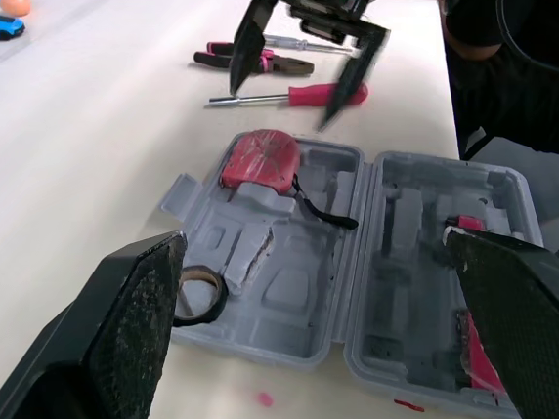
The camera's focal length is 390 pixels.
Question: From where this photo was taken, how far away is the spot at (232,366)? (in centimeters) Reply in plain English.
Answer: In this image, the depth of the spot at (232,366) is roughly 21.4cm.

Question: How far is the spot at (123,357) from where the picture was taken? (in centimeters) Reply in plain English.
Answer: Along the camera's viewing axis, the spot at (123,357) is 6.5cm out.

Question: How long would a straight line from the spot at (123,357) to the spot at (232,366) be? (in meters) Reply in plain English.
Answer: Straight-line distance, the spot at (123,357) to the spot at (232,366): 0.162m.

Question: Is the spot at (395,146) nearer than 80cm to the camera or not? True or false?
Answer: true

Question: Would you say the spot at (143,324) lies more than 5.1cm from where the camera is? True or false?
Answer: true

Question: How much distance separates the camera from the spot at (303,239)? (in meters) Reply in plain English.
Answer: Along the camera's viewing axis, the spot at (303,239) is 0.268m out.

